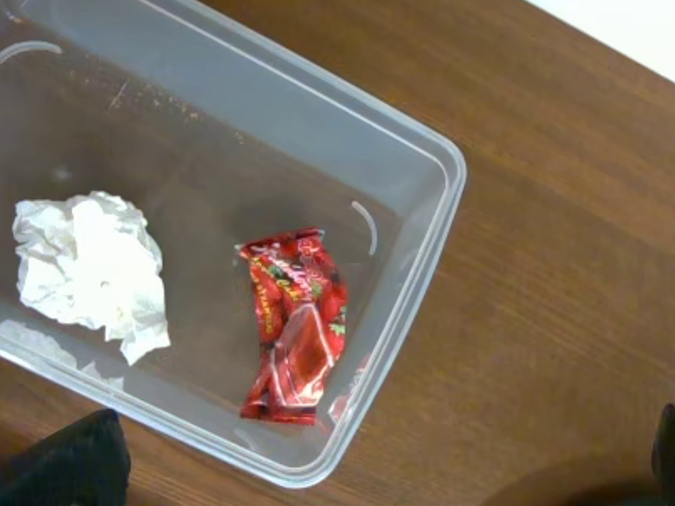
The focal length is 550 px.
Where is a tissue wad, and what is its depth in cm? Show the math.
Location: (89, 283)
Endpoints: (18, 287), (158, 273)
Size in the image = sqrt((158 - 18)^2 + (287 - 273)^2) = 141 px
True size ≈ 8.1 cm
Distance from the camera = focal length * true size / size in the image = 550 * 8.1 / 141 = 31.6 cm
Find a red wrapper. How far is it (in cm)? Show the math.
Location: (298, 287)
Endpoints: (293, 232), (295, 423)
Size in the image = sqrt((295 - 293)^2 + (423 - 232)^2) = 191 px
True size ≈ 11.0 cm
Distance from the camera = focal length * true size / size in the image = 550 * 11.0 / 191 = 31.7 cm
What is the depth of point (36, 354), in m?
0.250
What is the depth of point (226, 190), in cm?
35.7
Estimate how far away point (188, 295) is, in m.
0.336
